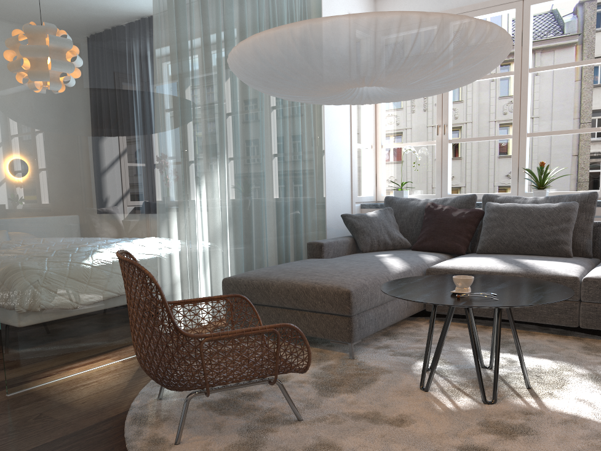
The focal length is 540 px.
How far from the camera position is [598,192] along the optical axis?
444cm

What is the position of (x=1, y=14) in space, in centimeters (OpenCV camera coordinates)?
(-137, -96, 257)

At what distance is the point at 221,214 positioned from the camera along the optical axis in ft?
12.3

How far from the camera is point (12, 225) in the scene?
2.59 m

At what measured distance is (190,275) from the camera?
11.6 ft

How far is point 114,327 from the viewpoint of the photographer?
304 cm

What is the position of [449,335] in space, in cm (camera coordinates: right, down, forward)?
(94, 69, 340)

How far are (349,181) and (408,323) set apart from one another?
180 cm

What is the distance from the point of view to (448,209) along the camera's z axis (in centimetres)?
442

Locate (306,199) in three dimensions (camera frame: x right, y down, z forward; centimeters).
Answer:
(5, -21, 459)

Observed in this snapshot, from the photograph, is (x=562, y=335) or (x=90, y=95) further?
(x=562, y=335)

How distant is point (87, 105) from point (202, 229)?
41.8 inches

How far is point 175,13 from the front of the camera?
3.42 meters

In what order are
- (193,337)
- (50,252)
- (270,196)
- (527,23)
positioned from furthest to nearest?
1. (527,23)
2. (270,196)
3. (50,252)
4. (193,337)

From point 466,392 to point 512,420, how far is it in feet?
1.08

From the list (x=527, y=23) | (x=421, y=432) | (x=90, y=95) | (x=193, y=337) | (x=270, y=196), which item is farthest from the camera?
(x=527, y=23)

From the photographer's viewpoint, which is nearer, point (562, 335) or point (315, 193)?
point (562, 335)

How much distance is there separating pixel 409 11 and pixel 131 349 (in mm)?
2304

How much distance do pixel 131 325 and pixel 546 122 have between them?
60.3 metres

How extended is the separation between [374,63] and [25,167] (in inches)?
67.6

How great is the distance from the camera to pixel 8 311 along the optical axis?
2.57 meters

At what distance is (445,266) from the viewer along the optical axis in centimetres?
369

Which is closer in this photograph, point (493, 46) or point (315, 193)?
point (493, 46)
